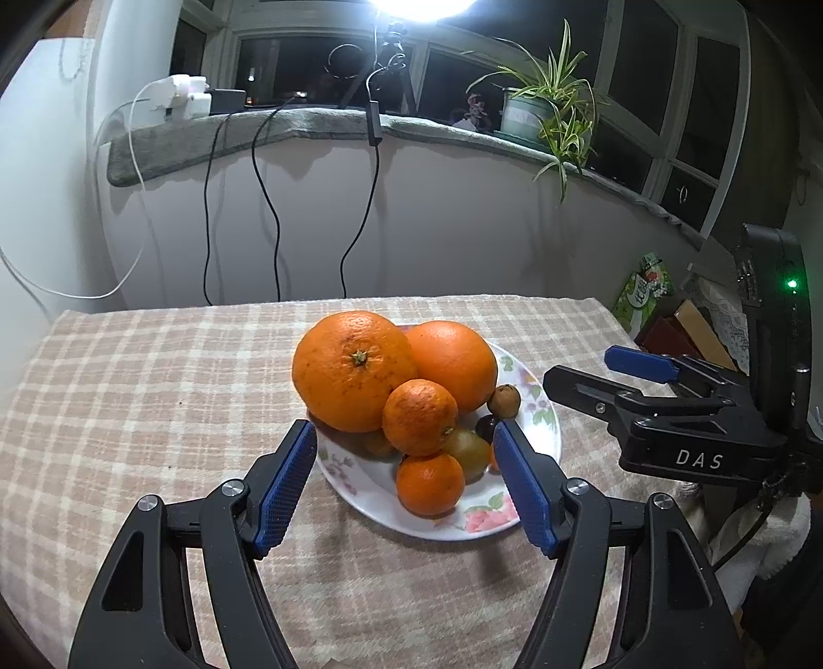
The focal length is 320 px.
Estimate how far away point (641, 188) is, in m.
1.385
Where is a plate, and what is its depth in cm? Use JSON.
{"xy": [546, 412], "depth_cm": 21.9}
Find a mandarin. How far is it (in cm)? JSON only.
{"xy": [419, 417], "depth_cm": 14.3}
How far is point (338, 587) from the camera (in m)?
0.133
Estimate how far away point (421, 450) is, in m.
0.151
